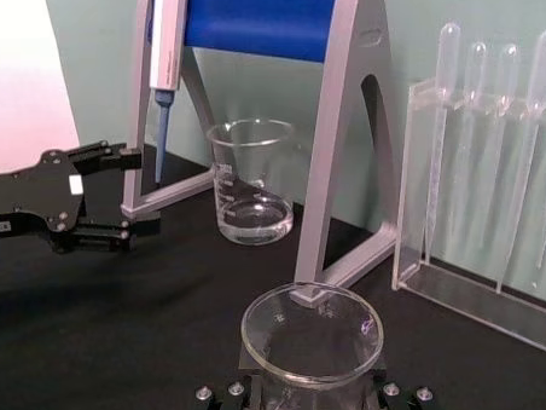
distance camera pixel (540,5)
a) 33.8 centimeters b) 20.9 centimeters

a

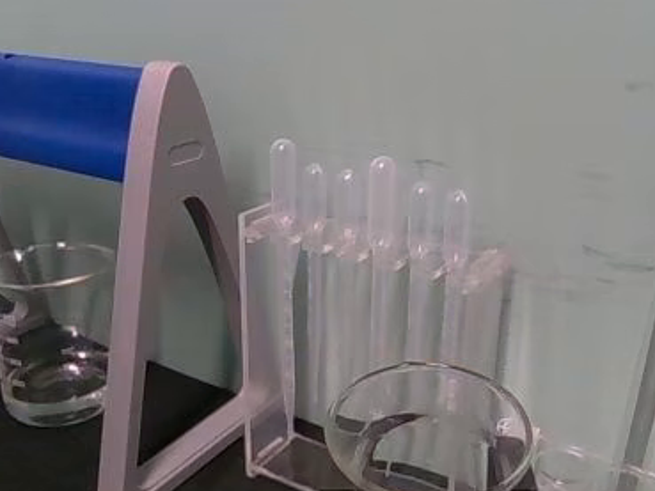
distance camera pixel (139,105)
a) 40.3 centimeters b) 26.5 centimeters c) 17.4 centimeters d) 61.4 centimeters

a

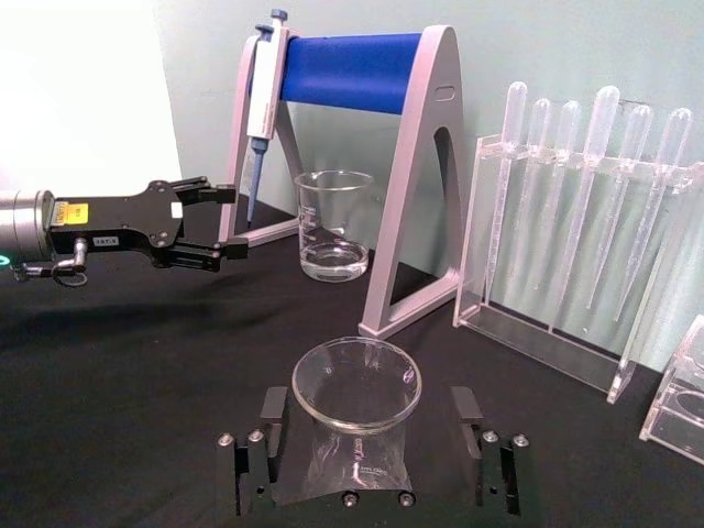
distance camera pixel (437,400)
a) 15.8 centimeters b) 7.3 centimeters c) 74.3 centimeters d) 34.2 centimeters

d

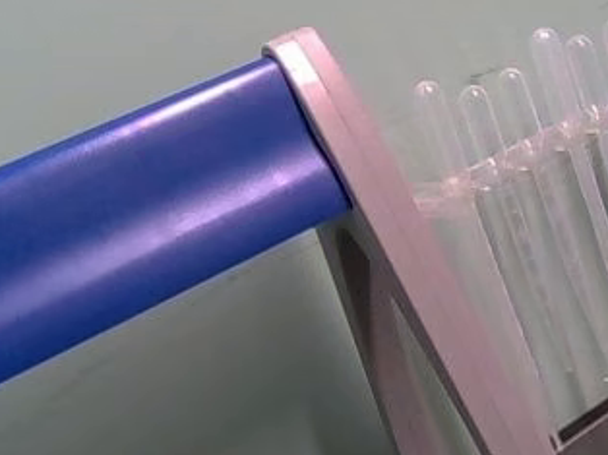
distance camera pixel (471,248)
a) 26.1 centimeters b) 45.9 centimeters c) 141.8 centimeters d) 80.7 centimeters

b

